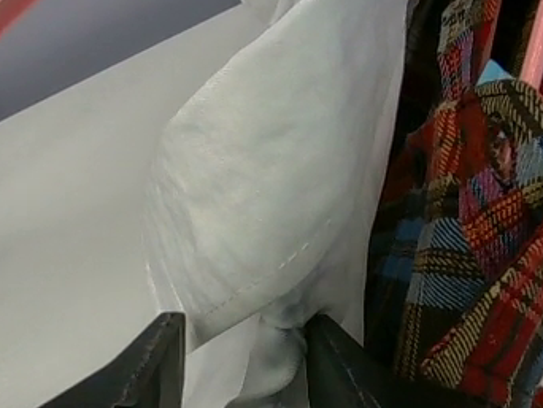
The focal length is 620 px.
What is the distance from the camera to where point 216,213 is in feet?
0.404

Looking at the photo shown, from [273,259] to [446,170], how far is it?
53 mm

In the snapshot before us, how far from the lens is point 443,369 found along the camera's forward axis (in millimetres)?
124

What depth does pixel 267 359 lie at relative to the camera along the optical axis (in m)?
0.131

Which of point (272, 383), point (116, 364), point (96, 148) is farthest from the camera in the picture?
point (96, 148)

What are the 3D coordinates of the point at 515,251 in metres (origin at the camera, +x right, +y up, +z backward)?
(0.052, -0.010, -0.134)

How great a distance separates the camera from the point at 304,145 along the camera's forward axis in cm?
11.6

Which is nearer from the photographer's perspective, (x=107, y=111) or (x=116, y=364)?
(x=116, y=364)

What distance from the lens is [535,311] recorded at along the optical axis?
0.412 feet

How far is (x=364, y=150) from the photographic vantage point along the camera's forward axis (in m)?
0.122

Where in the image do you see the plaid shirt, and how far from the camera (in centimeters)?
[497,173], 13.9 centimeters

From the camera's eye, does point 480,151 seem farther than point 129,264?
No

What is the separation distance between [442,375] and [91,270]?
453mm

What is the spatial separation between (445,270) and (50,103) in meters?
0.559

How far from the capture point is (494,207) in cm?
13.8

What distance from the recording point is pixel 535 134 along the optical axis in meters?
0.133

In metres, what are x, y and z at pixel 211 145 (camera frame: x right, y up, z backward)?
(-0.012, 0.011, -0.122)

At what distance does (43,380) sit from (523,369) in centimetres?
44.1
